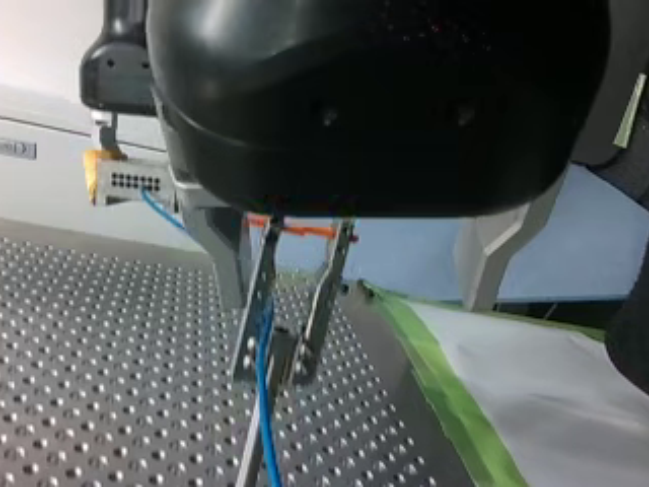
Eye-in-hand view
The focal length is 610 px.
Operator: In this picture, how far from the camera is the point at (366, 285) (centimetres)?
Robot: 70.2 cm
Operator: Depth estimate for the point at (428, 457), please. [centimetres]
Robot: 39.1 cm
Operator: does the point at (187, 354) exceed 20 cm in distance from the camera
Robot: yes
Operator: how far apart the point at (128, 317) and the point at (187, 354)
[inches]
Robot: 2.6 in
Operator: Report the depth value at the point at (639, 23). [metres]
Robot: 1.099 m
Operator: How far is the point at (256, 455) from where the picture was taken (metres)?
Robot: 0.231 m
